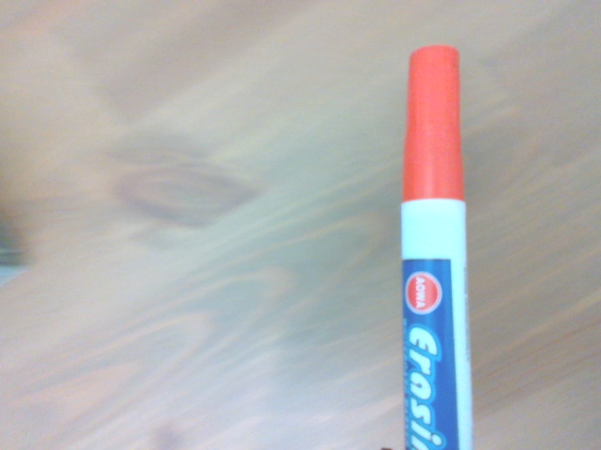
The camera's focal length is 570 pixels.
<question>Estimate the real-world distance between the point at (29, 272) and the point at (596, 352).</question>
<answer>21.1 centimetres</answer>
<question>For this image, determine the depth of the point at (161, 433).</question>
<answer>22.2 centimetres</answer>
<question>Could you estimate how far the point at (506, 422) is from the camera?</question>
<answer>20.4 centimetres</answer>
<question>Quick one: depth of the point at (29, 272)?</question>
<answer>22.4 centimetres</answer>
<question>What's the as-the-crow-flies distance from the point at (161, 433) to the point at (118, 158)?</question>
<answer>10.8 centimetres</answer>
<question>What's the distance to the point at (585, 412) from the camera position?</question>
<answer>19.9 centimetres</answer>
<question>How far is the point at (37, 162) from where the picture was taken?</question>
<answer>22.3 centimetres</answer>
